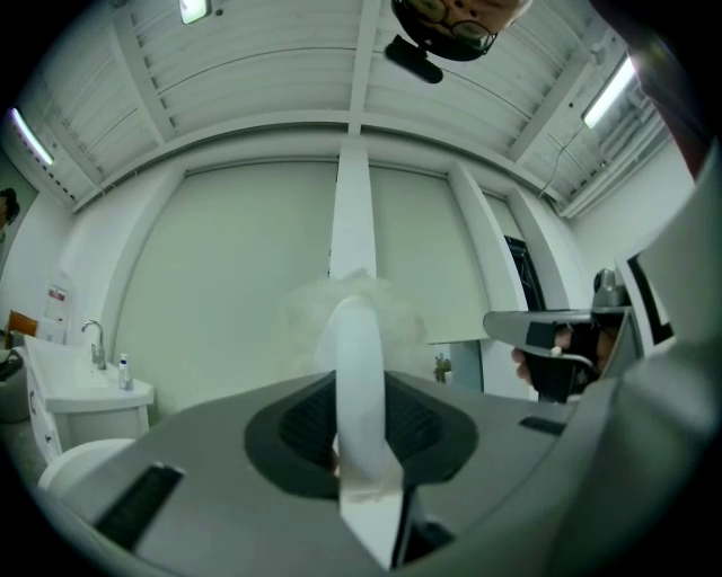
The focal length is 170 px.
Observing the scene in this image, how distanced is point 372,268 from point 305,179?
0.938m

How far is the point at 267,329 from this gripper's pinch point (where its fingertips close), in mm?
767

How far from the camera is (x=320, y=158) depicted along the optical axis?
1.189 metres

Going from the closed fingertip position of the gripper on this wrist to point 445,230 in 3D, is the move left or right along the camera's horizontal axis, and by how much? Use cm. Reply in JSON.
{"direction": "right", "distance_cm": 58.1}

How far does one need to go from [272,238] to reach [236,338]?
0.572m

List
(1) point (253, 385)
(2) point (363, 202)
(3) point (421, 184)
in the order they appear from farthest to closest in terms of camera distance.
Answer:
1. (3) point (421, 184)
2. (2) point (363, 202)
3. (1) point (253, 385)

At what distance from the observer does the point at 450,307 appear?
87.0 cm

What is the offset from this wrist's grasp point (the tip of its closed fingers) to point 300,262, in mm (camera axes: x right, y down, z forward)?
(-323, -182, 755)

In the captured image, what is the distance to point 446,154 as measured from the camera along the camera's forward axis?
118.9 centimetres

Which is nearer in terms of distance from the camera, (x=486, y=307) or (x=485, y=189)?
(x=486, y=307)

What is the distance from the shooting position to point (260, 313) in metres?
0.740

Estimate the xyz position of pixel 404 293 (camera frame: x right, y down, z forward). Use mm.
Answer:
(228, 38, 864)

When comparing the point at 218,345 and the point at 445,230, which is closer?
the point at 218,345

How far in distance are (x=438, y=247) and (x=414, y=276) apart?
29.8cm

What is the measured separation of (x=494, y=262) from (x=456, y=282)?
0.301 meters

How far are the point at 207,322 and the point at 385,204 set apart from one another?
1271 mm

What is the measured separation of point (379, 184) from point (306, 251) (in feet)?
2.580

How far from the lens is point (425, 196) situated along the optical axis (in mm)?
1195

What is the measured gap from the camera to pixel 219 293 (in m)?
0.737

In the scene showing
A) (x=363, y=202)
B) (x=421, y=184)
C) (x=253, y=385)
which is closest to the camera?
(x=253, y=385)

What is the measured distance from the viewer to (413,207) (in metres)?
1.121

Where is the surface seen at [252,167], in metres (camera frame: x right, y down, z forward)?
(-0.909, -1.003, 1.112)

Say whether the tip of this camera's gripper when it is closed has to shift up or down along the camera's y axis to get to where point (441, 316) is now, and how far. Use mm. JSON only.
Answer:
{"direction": "down", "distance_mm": 105}

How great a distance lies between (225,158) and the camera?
1.040 meters

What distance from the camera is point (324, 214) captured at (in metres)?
1.003

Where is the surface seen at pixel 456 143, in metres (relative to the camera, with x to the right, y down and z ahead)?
(0.836, -1.249, 1.105)

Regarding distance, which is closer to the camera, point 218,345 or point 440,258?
point 218,345
